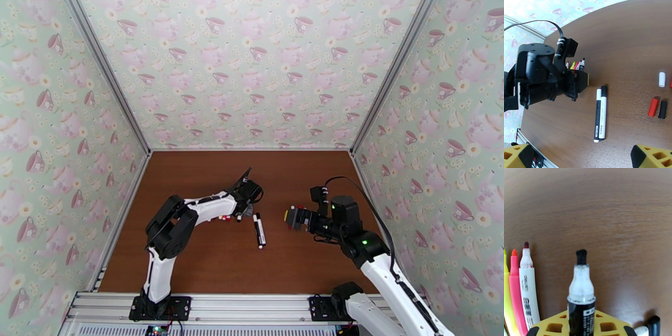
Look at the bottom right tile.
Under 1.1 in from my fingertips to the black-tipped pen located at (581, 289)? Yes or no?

no

